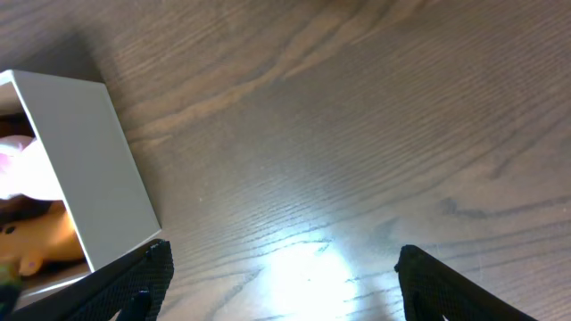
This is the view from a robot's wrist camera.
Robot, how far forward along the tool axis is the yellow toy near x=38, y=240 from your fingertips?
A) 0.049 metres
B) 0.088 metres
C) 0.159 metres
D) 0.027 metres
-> C)
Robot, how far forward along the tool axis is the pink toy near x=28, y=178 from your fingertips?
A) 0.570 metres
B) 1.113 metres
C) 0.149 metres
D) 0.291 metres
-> C)
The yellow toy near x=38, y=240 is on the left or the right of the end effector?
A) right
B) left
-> B)
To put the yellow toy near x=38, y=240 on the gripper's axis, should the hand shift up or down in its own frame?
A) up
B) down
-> B)
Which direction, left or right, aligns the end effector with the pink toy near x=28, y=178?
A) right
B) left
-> B)
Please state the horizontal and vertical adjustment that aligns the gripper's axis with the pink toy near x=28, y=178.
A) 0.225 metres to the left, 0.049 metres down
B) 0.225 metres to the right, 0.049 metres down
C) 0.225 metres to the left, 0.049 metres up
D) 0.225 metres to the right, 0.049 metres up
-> A)
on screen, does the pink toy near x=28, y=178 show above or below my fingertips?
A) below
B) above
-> B)
